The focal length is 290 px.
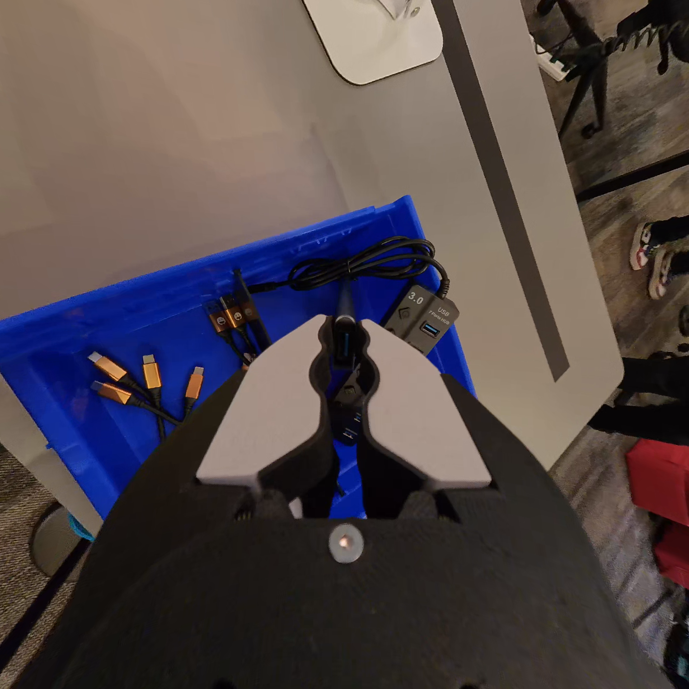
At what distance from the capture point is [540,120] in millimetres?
440

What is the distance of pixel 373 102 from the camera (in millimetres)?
326

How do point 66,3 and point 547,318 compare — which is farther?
point 547,318

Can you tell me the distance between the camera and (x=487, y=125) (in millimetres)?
396

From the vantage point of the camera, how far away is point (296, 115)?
0.291m

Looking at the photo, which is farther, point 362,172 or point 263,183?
point 362,172

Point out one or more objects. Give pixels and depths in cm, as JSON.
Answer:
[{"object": "pale grey table", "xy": [186, 130], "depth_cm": 25.3}, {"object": "black hub", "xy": [423, 317], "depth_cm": 23.0}, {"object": "blue bin", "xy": [130, 335], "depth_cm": 24.0}, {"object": "dark plug", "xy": [345, 343], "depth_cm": 13.0}]

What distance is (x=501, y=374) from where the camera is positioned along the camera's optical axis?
0.425 meters

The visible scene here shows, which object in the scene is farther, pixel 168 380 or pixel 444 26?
pixel 444 26

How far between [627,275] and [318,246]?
2480mm

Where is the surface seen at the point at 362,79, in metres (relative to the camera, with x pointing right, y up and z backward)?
(0.020, 0.288, -0.315)

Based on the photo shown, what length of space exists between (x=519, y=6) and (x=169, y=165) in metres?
0.544

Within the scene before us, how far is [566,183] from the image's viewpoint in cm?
47.1

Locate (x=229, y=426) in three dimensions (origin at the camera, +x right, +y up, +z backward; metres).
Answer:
(-0.030, -0.021, -0.074)

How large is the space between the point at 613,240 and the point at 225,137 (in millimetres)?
2374

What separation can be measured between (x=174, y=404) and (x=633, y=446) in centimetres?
278.7

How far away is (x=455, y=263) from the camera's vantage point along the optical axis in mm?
383

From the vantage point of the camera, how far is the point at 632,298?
6.247 ft
